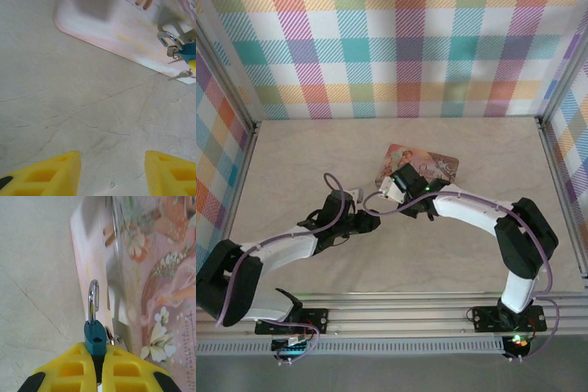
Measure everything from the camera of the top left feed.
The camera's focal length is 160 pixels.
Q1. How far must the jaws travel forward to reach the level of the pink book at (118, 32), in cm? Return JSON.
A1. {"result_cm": 9.8}

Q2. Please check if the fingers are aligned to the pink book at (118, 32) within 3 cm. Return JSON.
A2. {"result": false}

